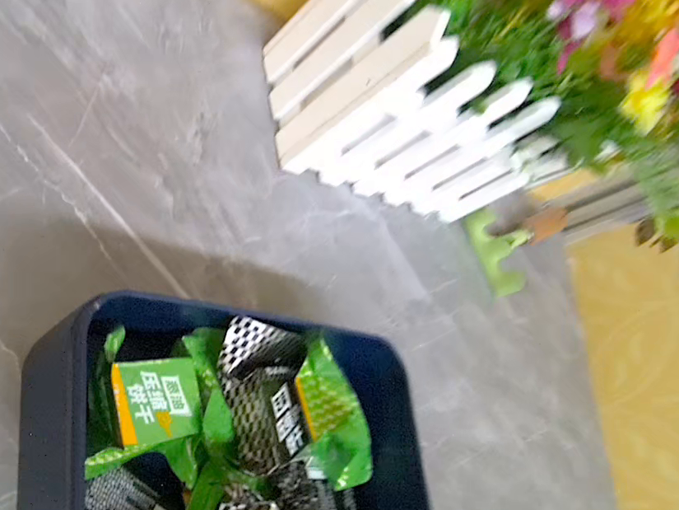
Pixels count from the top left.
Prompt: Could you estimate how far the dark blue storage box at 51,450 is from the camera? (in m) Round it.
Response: 0.17

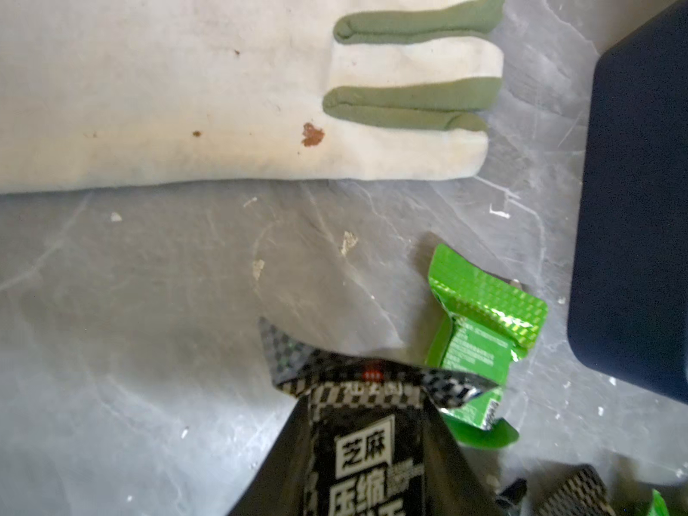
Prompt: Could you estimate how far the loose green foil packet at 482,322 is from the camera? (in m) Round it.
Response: 0.14

